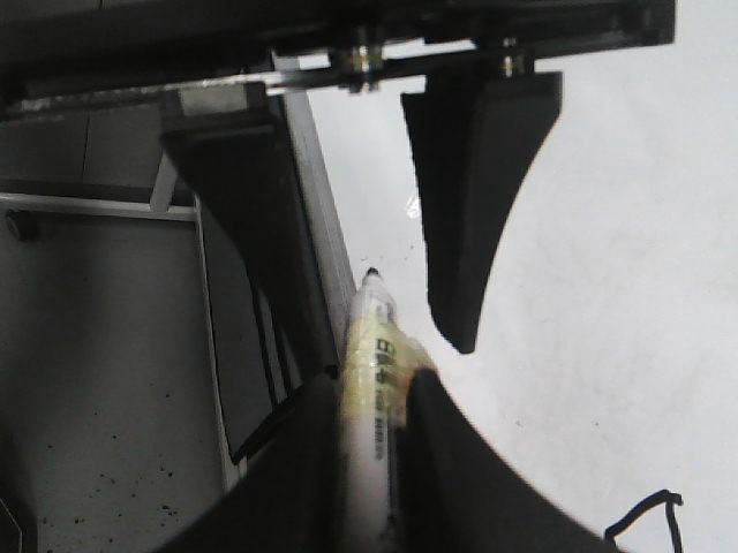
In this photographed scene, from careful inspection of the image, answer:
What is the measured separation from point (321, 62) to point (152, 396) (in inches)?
43.28

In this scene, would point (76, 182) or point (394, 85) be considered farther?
point (76, 182)

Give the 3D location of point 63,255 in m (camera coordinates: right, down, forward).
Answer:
(-0.643, -0.019, 1.183)

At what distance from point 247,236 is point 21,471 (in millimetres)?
1083

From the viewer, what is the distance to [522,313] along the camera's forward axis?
12.34 inches

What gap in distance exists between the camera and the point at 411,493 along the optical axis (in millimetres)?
88

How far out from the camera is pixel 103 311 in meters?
1.157

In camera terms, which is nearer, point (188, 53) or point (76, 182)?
point (188, 53)

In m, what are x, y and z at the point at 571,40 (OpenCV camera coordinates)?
(0.042, -0.048, 0.121)

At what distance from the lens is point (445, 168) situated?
0.487 ft

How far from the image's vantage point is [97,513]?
978 mm

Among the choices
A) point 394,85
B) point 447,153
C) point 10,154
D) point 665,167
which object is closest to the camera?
point 447,153

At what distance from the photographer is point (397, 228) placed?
1.180ft

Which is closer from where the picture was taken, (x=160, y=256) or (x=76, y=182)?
(x=76, y=182)

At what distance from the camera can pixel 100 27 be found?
107 mm

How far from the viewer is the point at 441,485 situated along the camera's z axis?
0.244 ft

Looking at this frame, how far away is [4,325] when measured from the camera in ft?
3.543

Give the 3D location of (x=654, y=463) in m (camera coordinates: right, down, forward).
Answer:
(0.132, 0.094, 0.268)

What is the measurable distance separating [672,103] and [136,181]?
1.086m

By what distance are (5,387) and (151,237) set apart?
16.04 inches

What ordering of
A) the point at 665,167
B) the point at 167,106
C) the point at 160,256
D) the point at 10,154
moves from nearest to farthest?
the point at 167,106 → the point at 665,167 → the point at 10,154 → the point at 160,256

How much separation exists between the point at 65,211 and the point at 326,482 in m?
1.283

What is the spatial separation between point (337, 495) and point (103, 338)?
117.3 centimetres
